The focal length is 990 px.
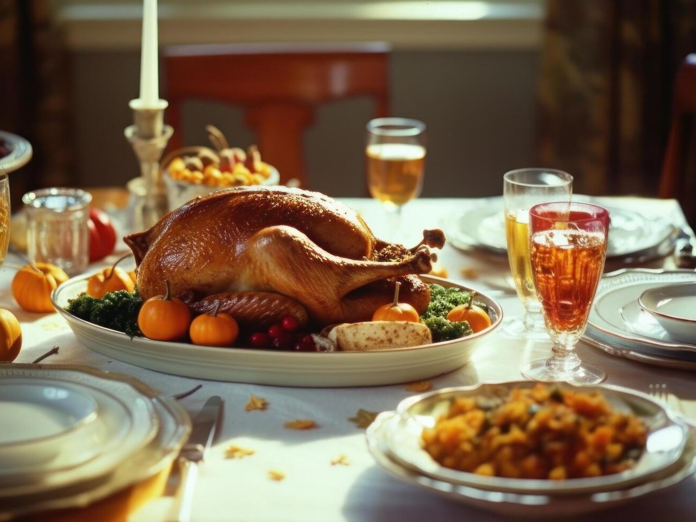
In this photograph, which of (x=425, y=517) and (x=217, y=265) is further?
(x=217, y=265)

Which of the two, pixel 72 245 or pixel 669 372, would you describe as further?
pixel 72 245

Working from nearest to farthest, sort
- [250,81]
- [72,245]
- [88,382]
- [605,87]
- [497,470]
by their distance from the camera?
[497,470], [88,382], [72,245], [250,81], [605,87]

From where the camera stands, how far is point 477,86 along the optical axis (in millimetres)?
3781

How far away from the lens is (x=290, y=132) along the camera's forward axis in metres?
2.77

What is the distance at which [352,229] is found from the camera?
4.56 feet

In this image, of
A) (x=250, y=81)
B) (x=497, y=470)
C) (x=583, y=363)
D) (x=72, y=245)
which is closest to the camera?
(x=497, y=470)

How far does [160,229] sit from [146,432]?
46cm

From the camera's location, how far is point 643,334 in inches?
54.4

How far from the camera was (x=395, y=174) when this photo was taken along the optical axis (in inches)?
75.4

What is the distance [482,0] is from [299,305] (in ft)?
8.93

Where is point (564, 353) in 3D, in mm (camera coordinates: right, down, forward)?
(289, 124, 1337)

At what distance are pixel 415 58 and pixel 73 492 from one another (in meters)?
3.03

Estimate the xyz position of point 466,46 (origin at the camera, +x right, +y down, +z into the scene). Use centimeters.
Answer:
(44, -80, 369)

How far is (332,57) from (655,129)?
1.37 metres

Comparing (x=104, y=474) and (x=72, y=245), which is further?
(x=72, y=245)

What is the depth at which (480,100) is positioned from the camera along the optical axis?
380cm

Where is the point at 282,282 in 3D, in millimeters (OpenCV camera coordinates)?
(-87, 28, 1308)

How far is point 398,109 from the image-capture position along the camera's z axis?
12.6 ft

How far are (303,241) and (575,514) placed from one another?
0.53 m

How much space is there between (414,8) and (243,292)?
259 cm

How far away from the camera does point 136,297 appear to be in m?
1.40

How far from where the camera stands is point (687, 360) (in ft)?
4.28
